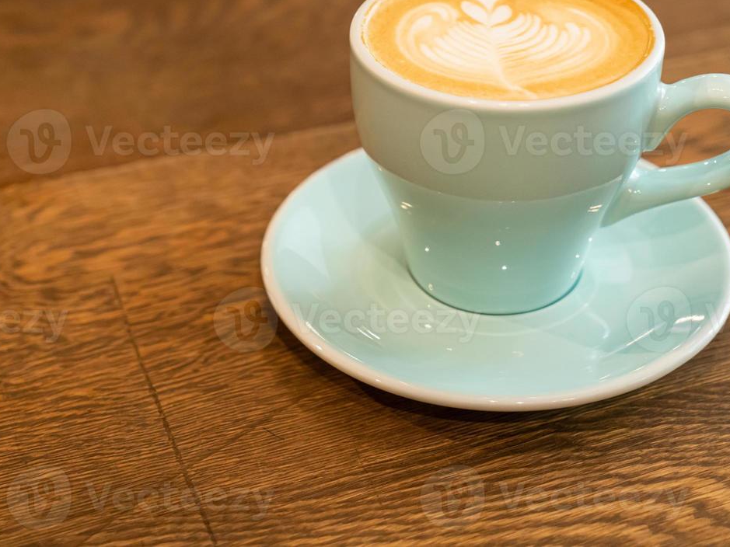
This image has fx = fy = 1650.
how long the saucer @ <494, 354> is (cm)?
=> Roughly 13.9 centimeters.
